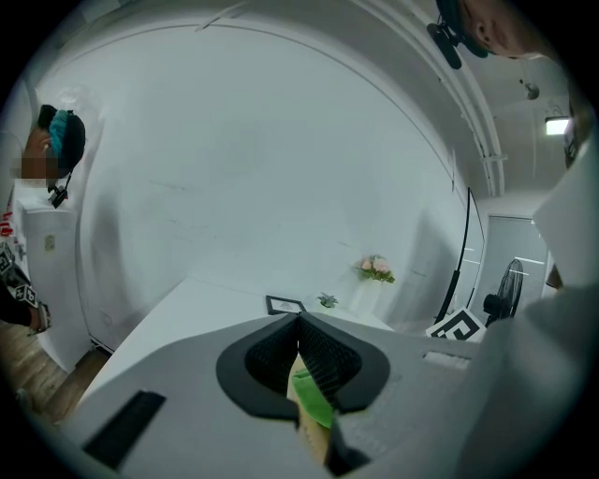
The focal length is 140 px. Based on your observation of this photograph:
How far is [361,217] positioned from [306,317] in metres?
0.642

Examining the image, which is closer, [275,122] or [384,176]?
[275,122]

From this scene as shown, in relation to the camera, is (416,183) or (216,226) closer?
(216,226)

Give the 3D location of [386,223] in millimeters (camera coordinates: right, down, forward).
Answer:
(472, -89, 701)

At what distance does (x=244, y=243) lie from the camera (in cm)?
49.9

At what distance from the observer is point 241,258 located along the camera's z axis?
0.502 metres

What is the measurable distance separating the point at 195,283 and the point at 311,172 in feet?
2.021

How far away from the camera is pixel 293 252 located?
55.9 cm

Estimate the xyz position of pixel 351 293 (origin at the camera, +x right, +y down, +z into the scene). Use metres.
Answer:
(0.267, 0.280, 0.679)

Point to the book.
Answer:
(314,442)

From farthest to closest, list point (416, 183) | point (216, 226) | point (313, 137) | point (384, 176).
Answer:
point (416, 183), point (384, 176), point (313, 137), point (216, 226)

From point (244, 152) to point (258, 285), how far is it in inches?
20.24

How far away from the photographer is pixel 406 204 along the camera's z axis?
748 millimetres

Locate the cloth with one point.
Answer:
(313,399)

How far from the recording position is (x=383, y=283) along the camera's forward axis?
0.596 metres

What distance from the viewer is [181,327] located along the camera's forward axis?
23.4cm

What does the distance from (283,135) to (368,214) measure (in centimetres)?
52.9

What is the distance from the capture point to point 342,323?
84mm

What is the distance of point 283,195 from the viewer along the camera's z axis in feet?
1.708
